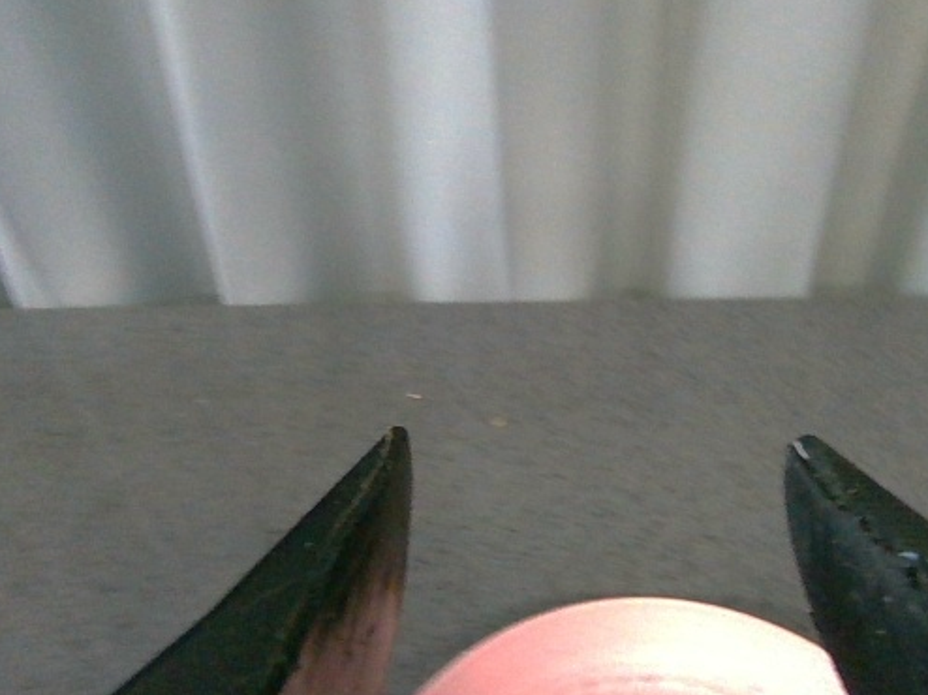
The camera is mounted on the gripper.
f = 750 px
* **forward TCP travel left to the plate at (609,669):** 11 centimetres.
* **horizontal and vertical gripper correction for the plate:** 3 centimetres to the right and 21 centimetres down.
